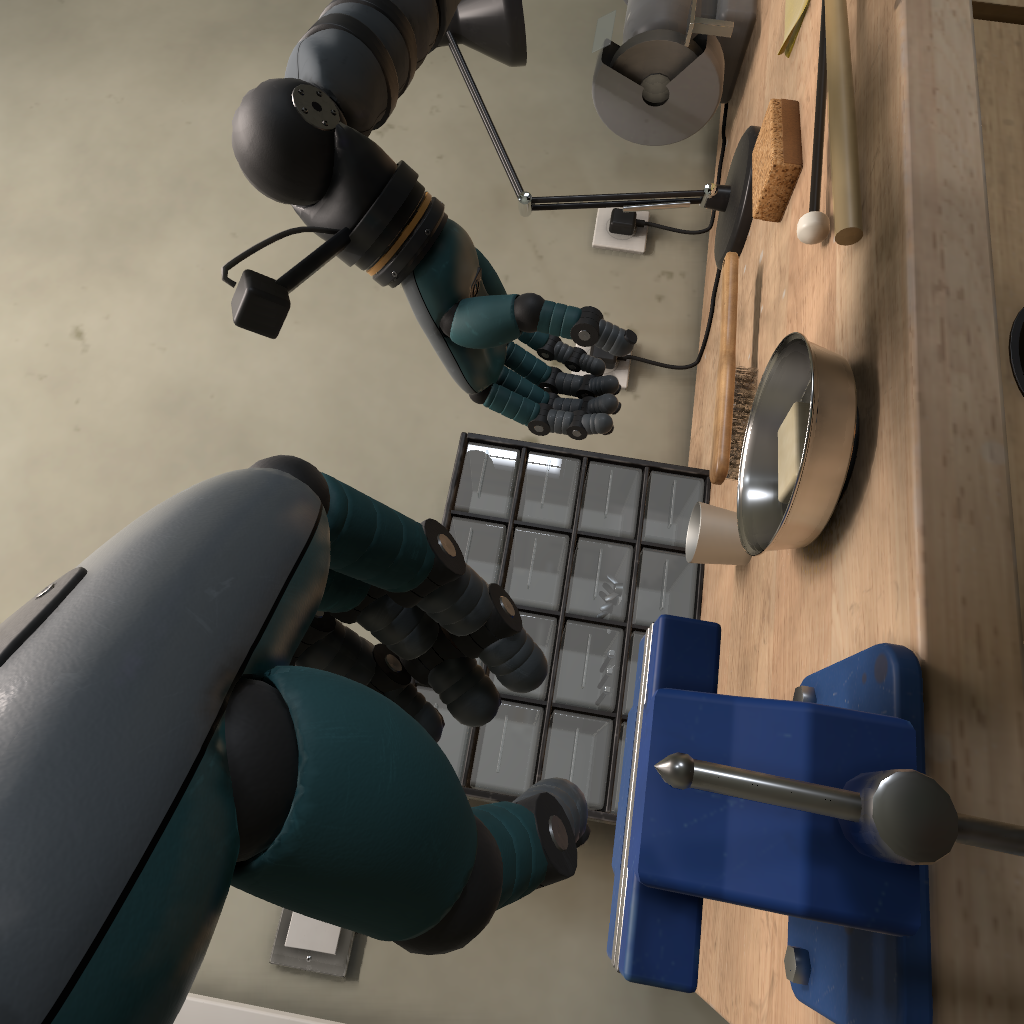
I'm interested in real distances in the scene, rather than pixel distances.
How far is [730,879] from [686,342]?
3.194ft

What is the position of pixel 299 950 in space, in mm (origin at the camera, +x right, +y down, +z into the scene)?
(-234, 483, 842)

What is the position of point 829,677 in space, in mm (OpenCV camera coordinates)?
(174, 91, 420)

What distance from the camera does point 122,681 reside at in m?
0.083

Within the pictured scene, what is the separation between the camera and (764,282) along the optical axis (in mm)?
788

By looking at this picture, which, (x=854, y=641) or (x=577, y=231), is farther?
(x=577, y=231)

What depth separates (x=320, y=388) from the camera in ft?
3.662

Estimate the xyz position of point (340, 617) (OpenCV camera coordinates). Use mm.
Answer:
(-43, 26, 190)

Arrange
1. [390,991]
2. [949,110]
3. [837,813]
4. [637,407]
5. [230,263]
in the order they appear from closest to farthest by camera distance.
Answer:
[837,813] → [230,263] → [949,110] → [390,991] → [637,407]

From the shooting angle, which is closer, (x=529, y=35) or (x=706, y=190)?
(x=706, y=190)

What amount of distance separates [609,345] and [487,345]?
72 millimetres

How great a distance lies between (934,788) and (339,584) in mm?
209

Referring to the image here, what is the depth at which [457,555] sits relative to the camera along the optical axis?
0.182 m

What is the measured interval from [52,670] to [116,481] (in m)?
1.096

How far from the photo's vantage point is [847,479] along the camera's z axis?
470 millimetres

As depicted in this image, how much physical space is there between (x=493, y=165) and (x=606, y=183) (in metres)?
0.191

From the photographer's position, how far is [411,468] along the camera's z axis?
1071 mm

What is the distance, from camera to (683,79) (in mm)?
1093

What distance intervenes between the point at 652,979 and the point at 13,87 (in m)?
1.663

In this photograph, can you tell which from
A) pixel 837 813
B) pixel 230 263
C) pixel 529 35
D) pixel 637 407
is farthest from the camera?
pixel 529 35

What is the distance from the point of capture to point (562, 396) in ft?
3.663

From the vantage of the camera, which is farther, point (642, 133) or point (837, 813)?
point (642, 133)

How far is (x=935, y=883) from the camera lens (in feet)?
1.049
